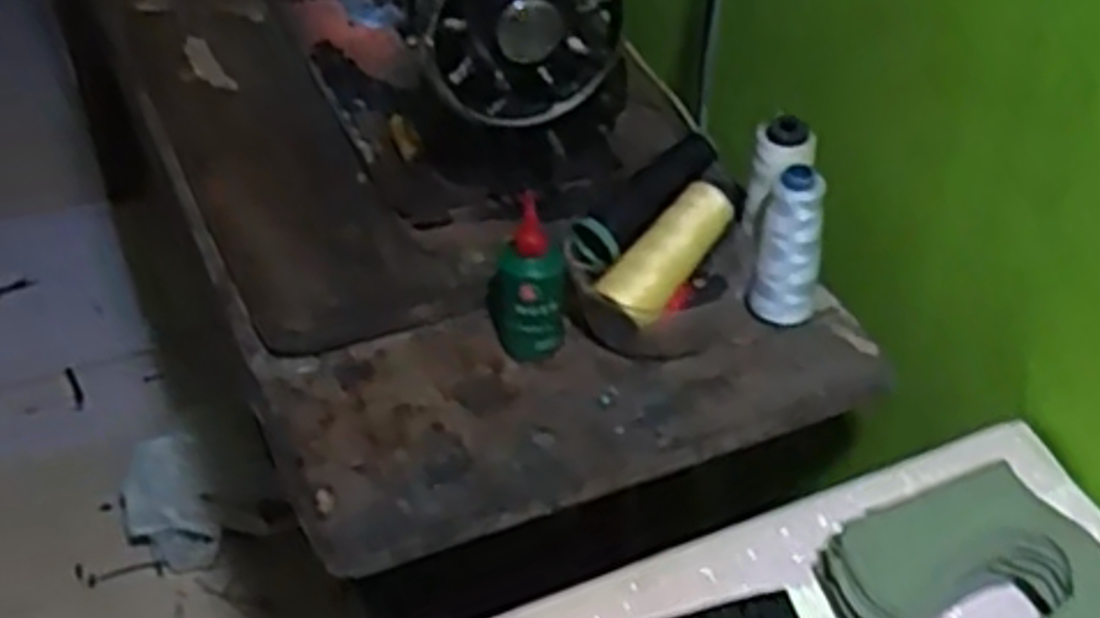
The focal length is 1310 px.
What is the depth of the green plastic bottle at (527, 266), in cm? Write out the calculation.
Edge pixels: (529, 191), (524, 362)
Physical span ≈ 11.0 cm
Span in the image = √((529 - 524)² + (362 - 191)²) = 171 px
Depth = focal length · physical span / span in the image = 1310 · 11.0 / 171 = 84.3 cm
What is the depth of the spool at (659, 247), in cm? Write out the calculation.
Edge pixels: (728, 195), (618, 310)
Physical span ≈ 10.4 cm
Span in the image = √((728 - 618)² + (310 - 195)²) = 159 px
Depth = focal length · physical span / span in the image = 1310 · 10.4 / 159 = 85.7 cm
